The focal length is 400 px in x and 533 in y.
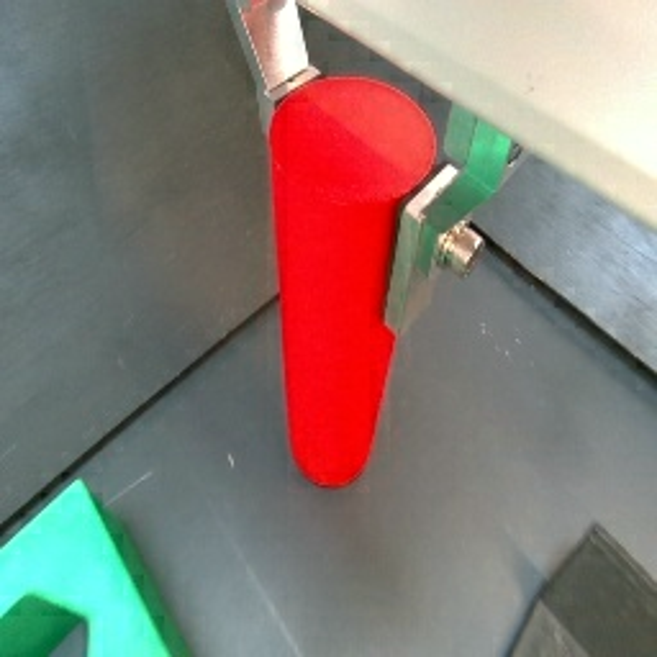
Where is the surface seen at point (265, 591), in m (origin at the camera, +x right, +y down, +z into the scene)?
(-0.028, 0.100, 0.205)

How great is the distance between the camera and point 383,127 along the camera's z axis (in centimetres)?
12.3

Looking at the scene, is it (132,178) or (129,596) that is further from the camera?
(132,178)

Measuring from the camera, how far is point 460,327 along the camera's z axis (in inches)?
11.24

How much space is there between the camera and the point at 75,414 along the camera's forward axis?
0.223 meters

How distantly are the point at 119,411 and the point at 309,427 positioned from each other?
4.90 inches

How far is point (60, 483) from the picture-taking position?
225mm

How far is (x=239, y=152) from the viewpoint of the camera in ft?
0.864

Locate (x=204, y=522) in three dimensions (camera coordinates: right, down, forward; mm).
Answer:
(-64, 78, 219)

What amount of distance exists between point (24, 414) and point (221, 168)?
0.503 ft

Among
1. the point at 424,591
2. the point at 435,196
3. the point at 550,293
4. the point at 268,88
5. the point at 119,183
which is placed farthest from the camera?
the point at 550,293

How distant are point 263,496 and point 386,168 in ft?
0.534

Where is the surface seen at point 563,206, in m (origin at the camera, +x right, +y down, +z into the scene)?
(0.176, -0.068, 0.289)

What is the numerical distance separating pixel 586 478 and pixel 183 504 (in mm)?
235

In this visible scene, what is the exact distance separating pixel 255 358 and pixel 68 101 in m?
0.150

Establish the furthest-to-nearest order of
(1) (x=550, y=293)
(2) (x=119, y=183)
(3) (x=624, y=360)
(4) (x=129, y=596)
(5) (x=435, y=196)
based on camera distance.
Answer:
1. (1) (x=550, y=293)
2. (3) (x=624, y=360)
3. (2) (x=119, y=183)
4. (4) (x=129, y=596)
5. (5) (x=435, y=196)

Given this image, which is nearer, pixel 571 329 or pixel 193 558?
pixel 193 558

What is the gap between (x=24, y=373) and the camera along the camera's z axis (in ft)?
0.688

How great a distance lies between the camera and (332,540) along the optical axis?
217 millimetres

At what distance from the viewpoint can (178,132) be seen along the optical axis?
243mm

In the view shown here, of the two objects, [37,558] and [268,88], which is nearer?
[268,88]

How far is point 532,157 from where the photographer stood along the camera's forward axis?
301mm

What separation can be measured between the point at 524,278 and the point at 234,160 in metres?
0.225
